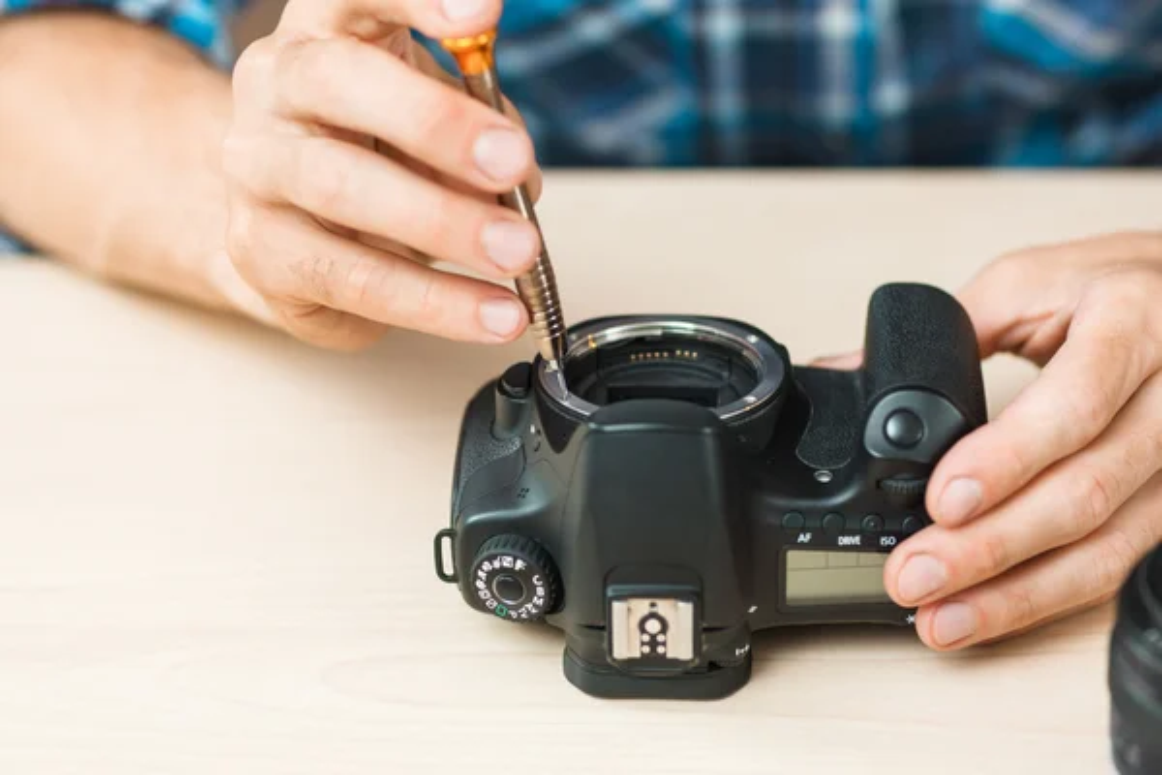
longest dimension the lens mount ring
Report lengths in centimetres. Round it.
6
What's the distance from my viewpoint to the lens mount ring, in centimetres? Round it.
63
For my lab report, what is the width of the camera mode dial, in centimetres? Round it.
2
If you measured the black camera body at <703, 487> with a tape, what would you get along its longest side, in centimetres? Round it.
14
